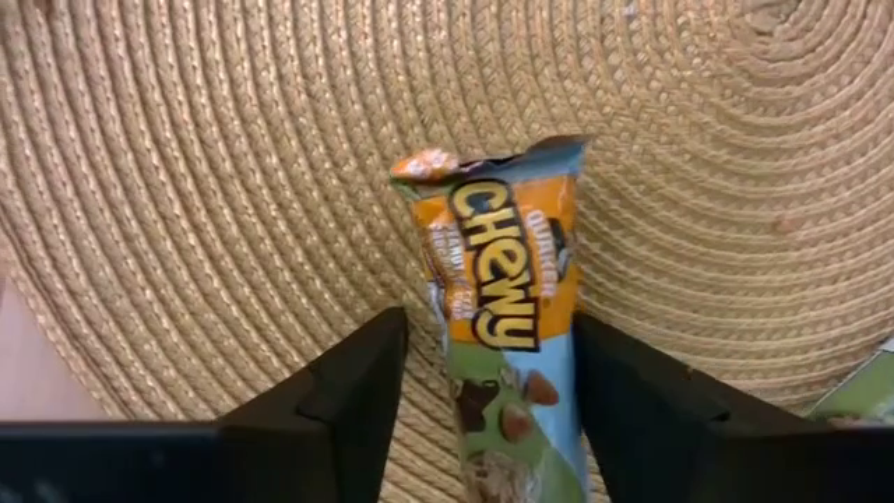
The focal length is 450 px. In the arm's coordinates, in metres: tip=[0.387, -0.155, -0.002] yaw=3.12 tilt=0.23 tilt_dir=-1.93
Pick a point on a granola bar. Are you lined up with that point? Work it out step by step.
Granola bar: pixel (492, 259)
Where the gripper would land: (492, 333)
Offset right in the picture ≈ -0.003 m
Offset up in the picture ≈ 0.022 m
Picture right, in the arm's axes = (cos(yaw), sin(yaw)) = (cos(3.12), sin(3.12)) = (-1.000, 0.022)
Picture up, in the arm's axes = (-sin(yaw), cos(yaw)) = (-0.022, -1.000)
Move = offset right * picture right + offset up * picture up = -0.003 * (-1.000, 0.022) + 0.022 * (-0.022, -1.000) = (0.003, -0.022) m
Target = tip + move = (0.387, -0.155) + (0.003, -0.022) = (0.390, -0.177) m
Distance to move = sqrt(0.003^2 + (-0.022)^2) = 0.022 m
Lined up (within 0.02 m)? 0.022 >= 0.02, so no
